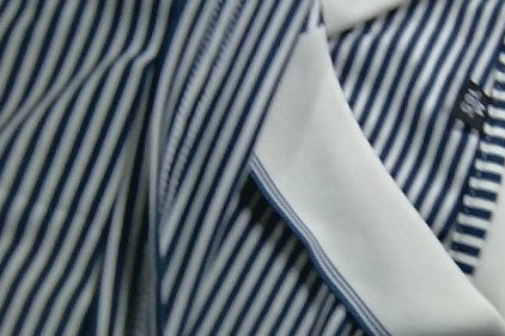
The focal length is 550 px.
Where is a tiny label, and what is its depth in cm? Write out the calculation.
Pixel: (469, 108)
Edge pixels: (457, 98), (486, 110)
Apparent size = √((486 - 457)² + (110 - 98)²) = 31 px
Real size ≈ 1.1 cm
Depth = focal length × real size / apparent size = 550 × 1.1 / 31 = 19.5 cm
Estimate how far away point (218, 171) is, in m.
0.185
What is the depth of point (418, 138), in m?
0.200
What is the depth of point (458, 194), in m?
0.197
